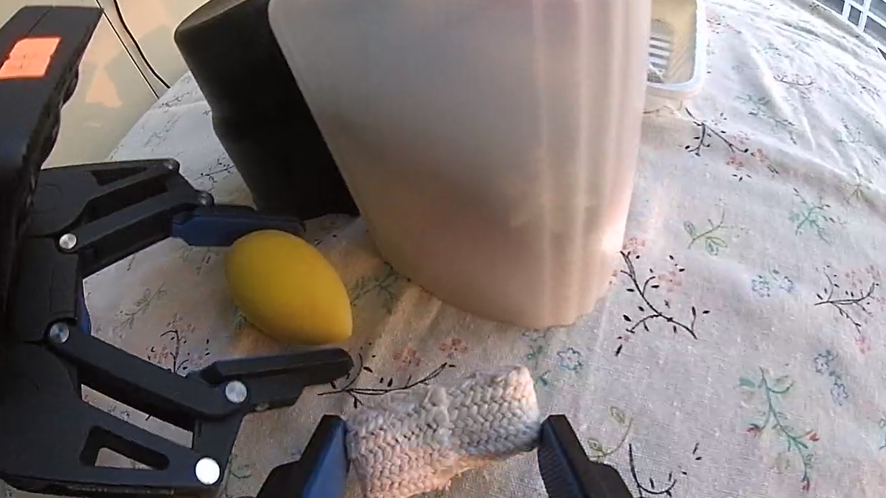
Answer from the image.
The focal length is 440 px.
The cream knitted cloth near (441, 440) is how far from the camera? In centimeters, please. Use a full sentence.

Measured from the camera, the cream knitted cloth near (441, 440) is 11.2 centimeters away.

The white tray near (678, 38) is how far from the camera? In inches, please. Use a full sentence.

From the lens, the white tray near (678, 38) is about 9.9 inches away.

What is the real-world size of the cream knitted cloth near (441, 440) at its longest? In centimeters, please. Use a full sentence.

Based on the photo, the length of the cream knitted cloth near (441, 440) is estimated at 5.3 centimeters.

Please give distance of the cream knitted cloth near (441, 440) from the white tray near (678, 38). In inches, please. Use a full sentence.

The cream knitted cloth near (441, 440) and the white tray near (678, 38) are 13.2 inches apart.

